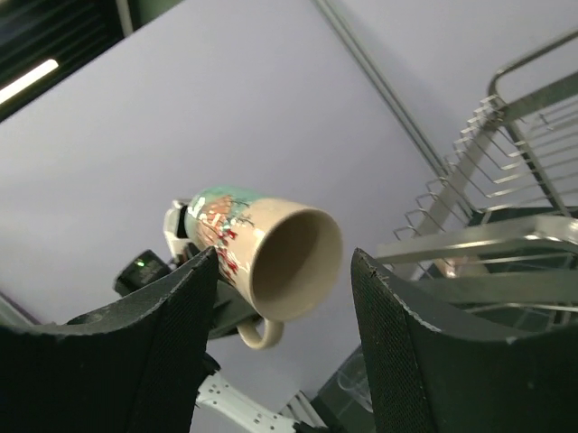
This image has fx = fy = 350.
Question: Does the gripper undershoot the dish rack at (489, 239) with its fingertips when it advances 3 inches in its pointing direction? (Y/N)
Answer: N

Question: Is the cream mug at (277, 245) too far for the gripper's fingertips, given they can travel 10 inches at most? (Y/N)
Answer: N

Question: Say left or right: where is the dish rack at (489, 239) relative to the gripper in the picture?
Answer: right

